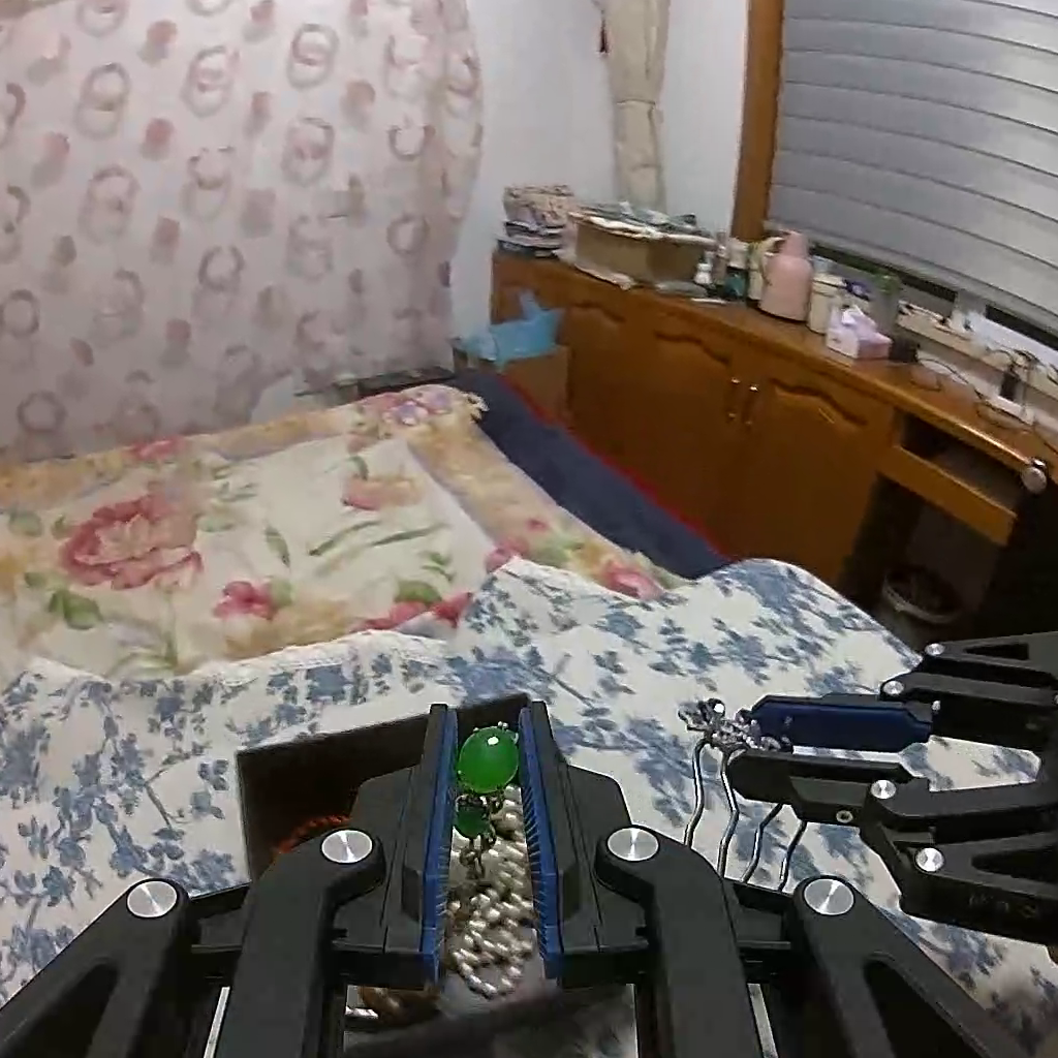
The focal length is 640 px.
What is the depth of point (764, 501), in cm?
145.4
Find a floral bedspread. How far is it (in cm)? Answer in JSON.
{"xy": [159, 558], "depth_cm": 89.5}
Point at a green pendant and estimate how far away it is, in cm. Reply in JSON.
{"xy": [487, 764], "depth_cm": 12.0}
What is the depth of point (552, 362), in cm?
184.5
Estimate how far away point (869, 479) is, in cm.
118.6
